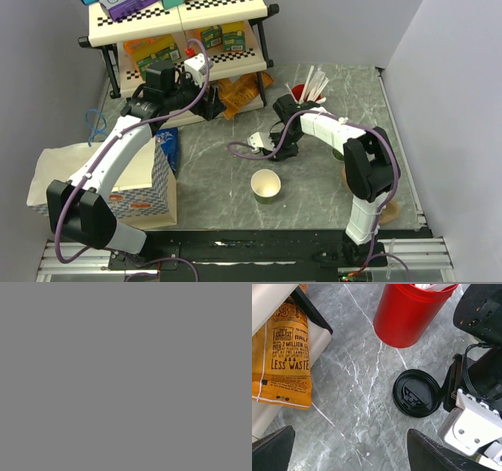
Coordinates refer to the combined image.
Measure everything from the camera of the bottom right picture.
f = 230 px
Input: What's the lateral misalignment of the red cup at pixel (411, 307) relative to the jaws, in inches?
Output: 3.4 in to the right or so.
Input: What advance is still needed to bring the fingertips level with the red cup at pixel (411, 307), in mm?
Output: 268 mm more.
